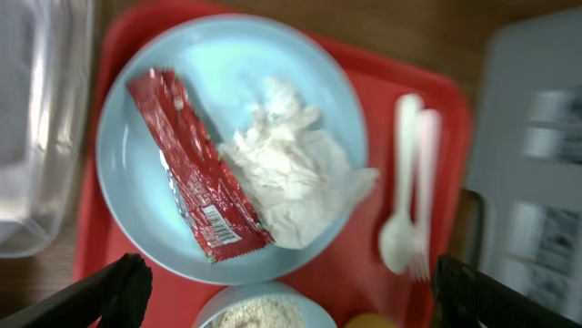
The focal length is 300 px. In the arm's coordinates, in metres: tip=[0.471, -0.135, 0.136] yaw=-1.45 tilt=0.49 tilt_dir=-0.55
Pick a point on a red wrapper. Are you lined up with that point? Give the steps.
Red wrapper: at (229, 232)
Going straight down, the gripper lands at: (240, 204)
Gap right in the picture ≈ -0.006 m
Gap up in the picture ≈ -0.020 m
Picture right, in the arm's axes = (cos(yaw), sin(yaw)) = (cos(-1.45), sin(-1.45)) = (0.121, -0.993)
Picture up, in the arm's axes = (-sin(yaw), cos(yaw)) = (0.993, 0.121)
Move = gap right · picture right + gap up · picture up = -0.006 · (0.121, -0.993) + (-0.020) · (0.993, 0.121) = (-0.021, 0.004) m
New position = tip + move = (0.471, -0.135) + (-0.021, 0.004) = (0.450, -0.131) m
Distance to move = √((-0.021)² + 0.004²) = 0.021 m
Lined up (within 0.02 m)? 0.021 ≥ 0.02, so no
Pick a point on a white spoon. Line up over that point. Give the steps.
White spoon: at (396, 232)
Going straight down, the gripper lands at: (240, 204)
Gap right in the picture ≈ 0.143 m
Gap up in the picture ≈ -0.039 m
Picture right, in the arm's axes = (cos(yaw), sin(yaw)) = (cos(-1.45), sin(-1.45)) = (0.121, -0.993)
Picture up, in the arm's axes = (-sin(yaw), cos(yaw)) = (0.993, 0.121)
Move = gap right · picture right + gap up · picture up = 0.143 · (0.121, -0.993) + (-0.039) · (0.993, 0.121) = (-0.021, -0.147) m
New position = tip + move = (0.471, -0.135) + (-0.021, -0.147) = (0.450, -0.282) m
Distance to move = √((-0.021)² + (-0.147)²) = 0.148 m
Lined up before the move (within 0.02 m)? 0.148 ≥ 0.02, so no
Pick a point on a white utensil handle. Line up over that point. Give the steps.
White utensil handle: at (409, 104)
Going straight down, the gripper lands at: (240, 204)
Gap right in the picture ≈ 0.148 m
Gap up in the picture ≈ 0.075 m
Picture right, in the arm's axes = (cos(yaw), sin(yaw)) = (cos(-1.45), sin(-1.45)) = (0.121, -0.993)
Picture up, in the arm's axes = (-sin(yaw), cos(yaw)) = (0.993, 0.121)
Move = gap right · picture right + gap up · picture up = 0.148 · (0.121, -0.993) + 0.075 · (0.993, 0.121) = (0.092, -0.138) m
New position = tip + move = (0.471, -0.135) + (0.092, -0.138) = (0.563, -0.273) m
Distance to move = √(0.092² + (-0.138)²) = 0.166 m
Lined up before the move (within 0.02 m)? 0.166 ≥ 0.02, so no
